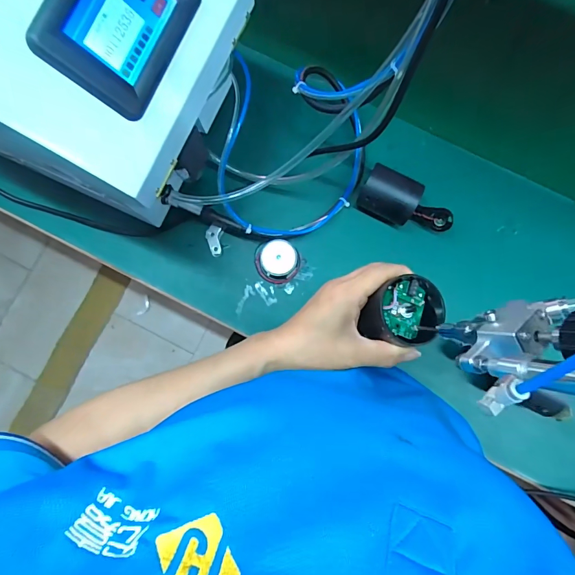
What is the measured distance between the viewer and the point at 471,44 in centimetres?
57.5

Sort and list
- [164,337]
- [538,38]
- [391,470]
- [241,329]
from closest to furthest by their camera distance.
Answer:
[391,470] → [241,329] → [538,38] → [164,337]

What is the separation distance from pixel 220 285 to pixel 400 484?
1.170 feet

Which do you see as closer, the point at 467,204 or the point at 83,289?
the point at 467,204

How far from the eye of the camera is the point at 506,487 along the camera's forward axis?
0.624 feet

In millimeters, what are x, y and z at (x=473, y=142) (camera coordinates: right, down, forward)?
(292, -228, 600)

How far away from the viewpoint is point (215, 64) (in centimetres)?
34.1

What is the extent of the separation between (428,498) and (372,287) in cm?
15.5

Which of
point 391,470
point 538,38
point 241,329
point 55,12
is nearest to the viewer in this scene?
point 391,470

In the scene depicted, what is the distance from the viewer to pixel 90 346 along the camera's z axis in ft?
3.961

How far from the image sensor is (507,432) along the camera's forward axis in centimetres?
46.3

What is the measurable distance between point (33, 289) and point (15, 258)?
0.374 feet

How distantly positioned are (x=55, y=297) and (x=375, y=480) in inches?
52.47

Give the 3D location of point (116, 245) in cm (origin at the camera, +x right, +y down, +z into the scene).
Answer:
(-22.4, -5.6, 49.9)

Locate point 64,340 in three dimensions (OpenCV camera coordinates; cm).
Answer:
(-69.8, 16.5, 119.2)

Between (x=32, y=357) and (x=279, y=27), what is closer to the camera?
(x=279, y=27)

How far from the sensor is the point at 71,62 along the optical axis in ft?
0.830

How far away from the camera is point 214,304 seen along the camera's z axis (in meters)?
0.488

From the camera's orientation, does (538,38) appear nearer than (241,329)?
No

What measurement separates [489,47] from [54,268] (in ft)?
4.233

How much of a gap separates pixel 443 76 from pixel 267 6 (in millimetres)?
295

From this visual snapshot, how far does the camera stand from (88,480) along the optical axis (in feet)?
0.500

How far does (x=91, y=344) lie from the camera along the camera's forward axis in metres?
1.208
